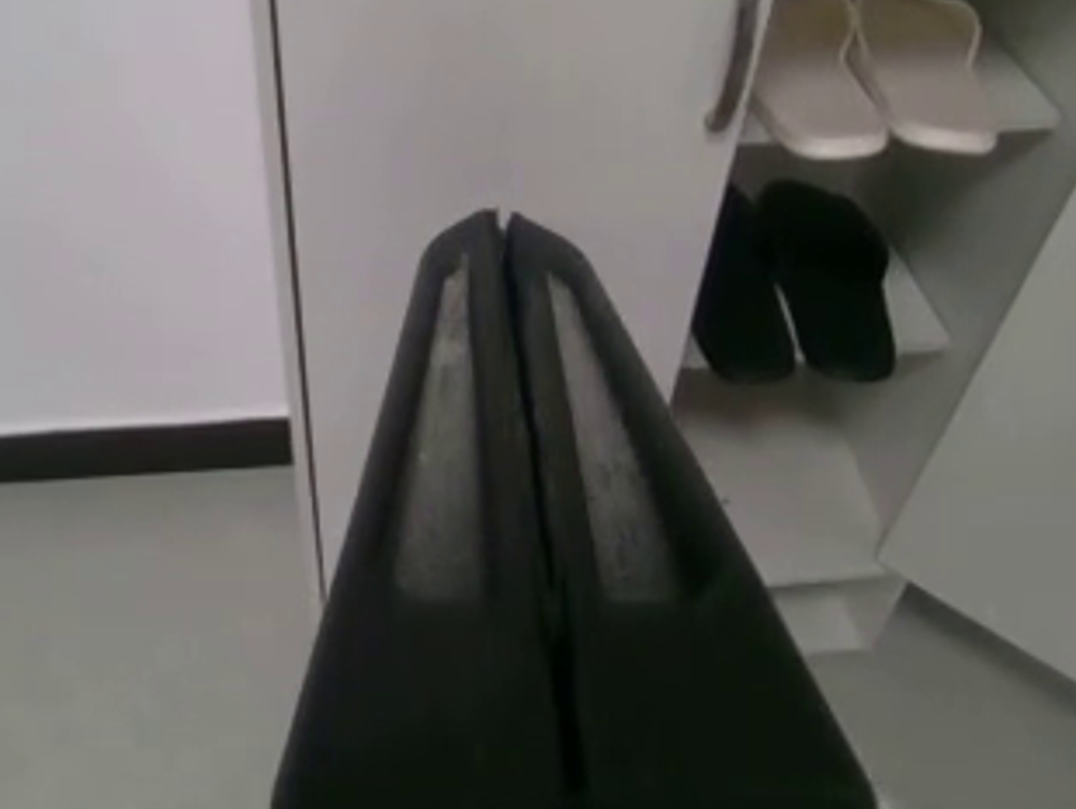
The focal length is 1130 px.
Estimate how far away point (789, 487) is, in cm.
118.6
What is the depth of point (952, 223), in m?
0.99
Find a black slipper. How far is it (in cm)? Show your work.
Position in the image: (824, 248)
Opposite edges: (781, 294), (885, 266)
Size in the image = √((885 − 781)² + (294 − 266)²) = 108 px
True size ≈ 10.3 cm
Depth = focal length × true size ÷ size in the image = 1130 × 10.3 ÷ 108 = 107.8 cm
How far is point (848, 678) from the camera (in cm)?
121.2
